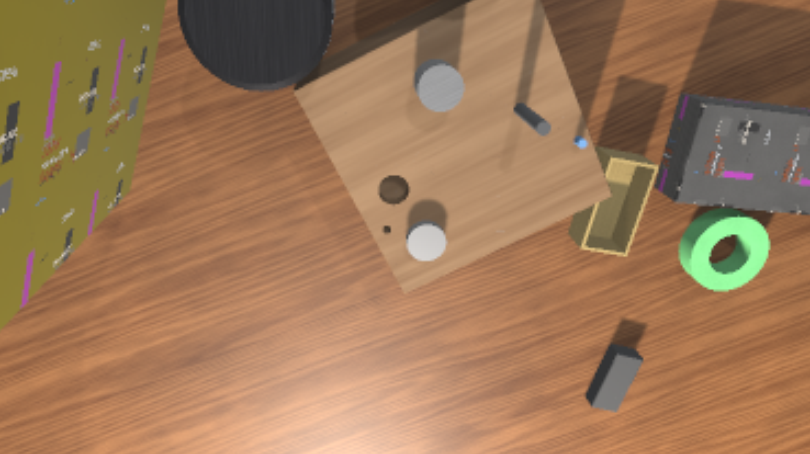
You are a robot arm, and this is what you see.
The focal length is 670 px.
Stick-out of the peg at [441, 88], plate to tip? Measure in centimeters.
2.4 centimeters.
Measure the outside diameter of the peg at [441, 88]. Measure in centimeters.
2.5 centimeters.
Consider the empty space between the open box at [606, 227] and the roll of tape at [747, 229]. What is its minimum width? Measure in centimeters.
5.4 centimeters.
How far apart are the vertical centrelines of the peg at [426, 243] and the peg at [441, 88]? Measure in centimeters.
9.6 centimeters.
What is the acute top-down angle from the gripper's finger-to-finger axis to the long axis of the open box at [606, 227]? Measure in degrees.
79 deg.
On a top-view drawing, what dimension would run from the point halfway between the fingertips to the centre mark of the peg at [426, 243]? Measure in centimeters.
8.5 centimeters.
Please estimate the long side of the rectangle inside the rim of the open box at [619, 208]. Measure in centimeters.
6.4 centimeters.
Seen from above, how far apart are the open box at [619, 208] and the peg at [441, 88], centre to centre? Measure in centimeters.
16.7 centimeters.
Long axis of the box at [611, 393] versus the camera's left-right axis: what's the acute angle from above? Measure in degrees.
72 deg.
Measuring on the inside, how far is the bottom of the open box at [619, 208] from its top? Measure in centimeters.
2.7 centimeters.
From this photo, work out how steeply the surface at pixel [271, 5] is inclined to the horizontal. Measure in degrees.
0 deg.
